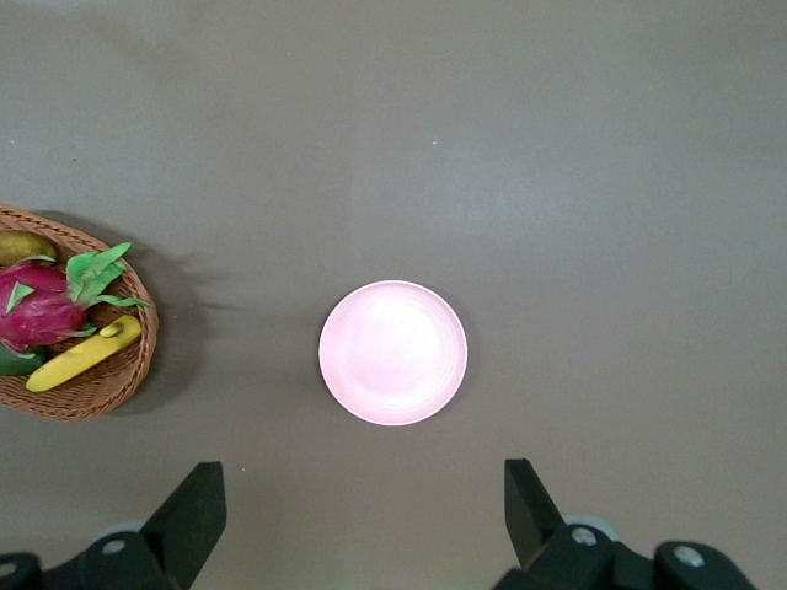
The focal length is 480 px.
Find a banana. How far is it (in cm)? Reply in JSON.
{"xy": [84, 357], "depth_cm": 60.4}
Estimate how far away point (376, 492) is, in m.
0.68
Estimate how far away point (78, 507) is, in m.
0.69
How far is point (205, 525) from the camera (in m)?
0.14
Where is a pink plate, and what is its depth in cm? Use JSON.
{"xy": [394, 353], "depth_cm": 65.0}
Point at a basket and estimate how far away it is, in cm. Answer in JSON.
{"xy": [111, 384], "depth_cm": 63.2}
